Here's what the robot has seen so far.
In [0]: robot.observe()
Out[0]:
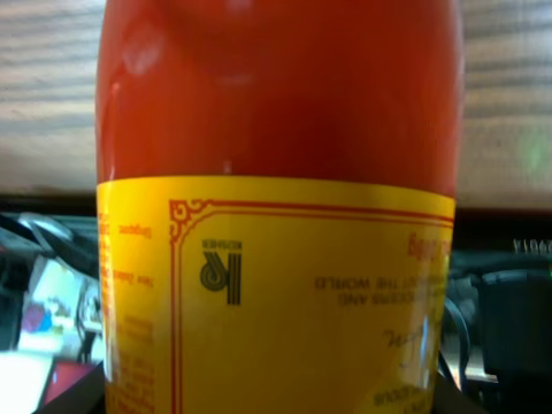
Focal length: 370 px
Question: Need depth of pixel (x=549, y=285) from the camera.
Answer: about 20.2 cm

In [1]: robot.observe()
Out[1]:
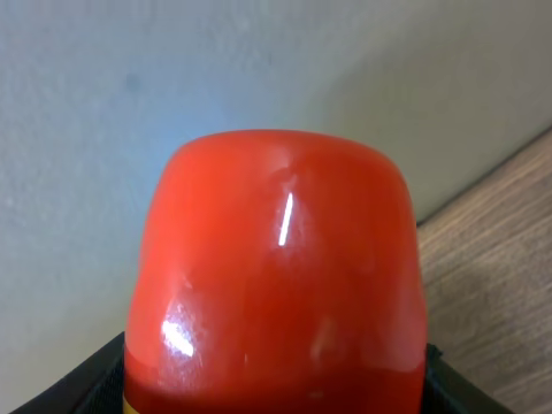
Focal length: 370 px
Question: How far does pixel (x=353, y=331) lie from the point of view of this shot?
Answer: about 6.3 cm

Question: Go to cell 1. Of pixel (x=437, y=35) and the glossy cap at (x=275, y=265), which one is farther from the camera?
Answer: pixel (x=437, y=35)

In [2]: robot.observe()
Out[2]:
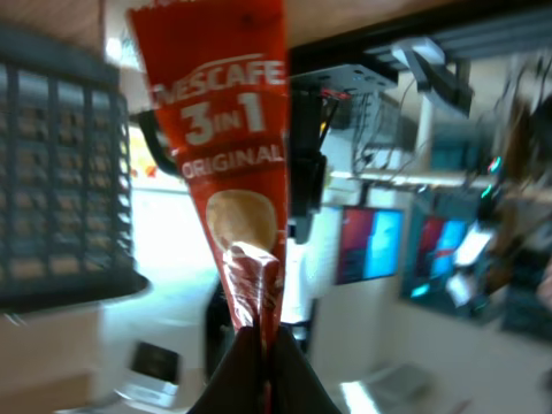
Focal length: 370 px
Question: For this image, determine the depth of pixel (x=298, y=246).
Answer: about 36.7 cm

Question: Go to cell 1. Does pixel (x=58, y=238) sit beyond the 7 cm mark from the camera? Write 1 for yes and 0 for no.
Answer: 1

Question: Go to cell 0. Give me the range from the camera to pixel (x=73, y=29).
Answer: about 13.7 cm

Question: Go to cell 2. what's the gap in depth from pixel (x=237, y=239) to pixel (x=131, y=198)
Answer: about 35.4 cm

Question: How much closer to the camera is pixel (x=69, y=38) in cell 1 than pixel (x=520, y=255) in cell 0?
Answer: 9.2 cm

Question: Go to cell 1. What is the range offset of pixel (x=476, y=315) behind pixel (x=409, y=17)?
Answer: about 7.3 cm

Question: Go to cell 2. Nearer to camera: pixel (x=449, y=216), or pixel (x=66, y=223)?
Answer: pixel (x=66, y=223)

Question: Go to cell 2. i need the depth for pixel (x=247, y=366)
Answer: about 7.1 cm

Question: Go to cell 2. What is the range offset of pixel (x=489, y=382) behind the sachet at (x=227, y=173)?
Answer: about 266.0 cm

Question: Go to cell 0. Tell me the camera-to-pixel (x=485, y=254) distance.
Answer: about 21.6 cm

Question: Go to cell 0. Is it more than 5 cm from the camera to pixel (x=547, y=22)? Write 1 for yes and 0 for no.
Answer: 1

